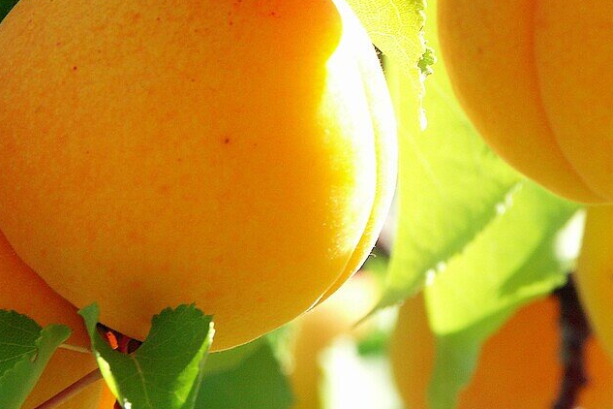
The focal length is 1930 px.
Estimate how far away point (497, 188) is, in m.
0.256
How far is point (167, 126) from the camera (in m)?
0.189
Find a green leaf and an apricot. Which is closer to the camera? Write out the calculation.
Green leaf: at (439, 175), depth ≈ 25.8 cm
Apricot: at (185, 128), depth ≈ 18.9 cm
Comparison: 18.9 < 25.8
Closer to the camera: apricot
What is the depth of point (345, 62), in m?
0.199
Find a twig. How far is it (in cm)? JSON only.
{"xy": [45, 406], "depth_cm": 20.2}
